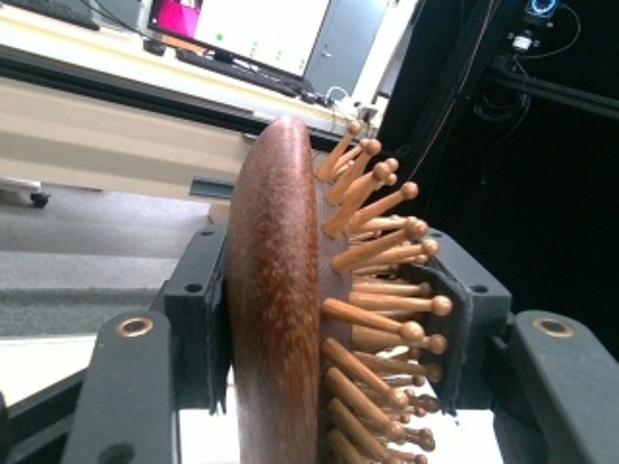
> depth of the surface at (579, 256)
No need to be exact. Tell me briefly.
1.1m.
> depth of the surface at (538, 138)
No need to be exact. Tell me briefly.
1.2m.
> depth of the surface at (476, 147)
No need to be exact. Tell me briefly.
1.4m.
> depth of the surface at (138, 173)
No need to be exact. Tell me briefly.
1.3m.
